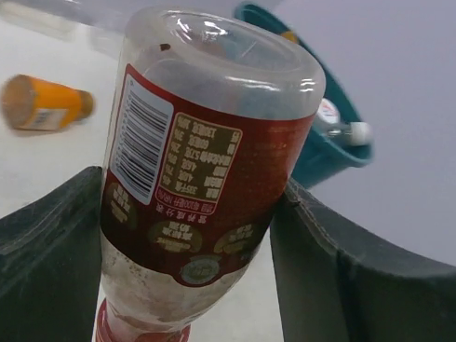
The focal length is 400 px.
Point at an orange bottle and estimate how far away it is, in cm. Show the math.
Position in the image: (42, 102)
Opposite edges: (38, 131), (51, 82)
Apparent size = sqrt((51 - 38)**2 + (131 - 82)**2) = 51 px
Physical size ~ 6.2 cm
Depth = focal length * physical size / apparent size = 400 * 6.2 / 51 = 48.6 cm
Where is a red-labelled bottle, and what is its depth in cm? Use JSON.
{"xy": [209, 116], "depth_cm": 9.2}
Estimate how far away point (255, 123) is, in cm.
9.3
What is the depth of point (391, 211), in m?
0.805
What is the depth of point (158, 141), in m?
0.097
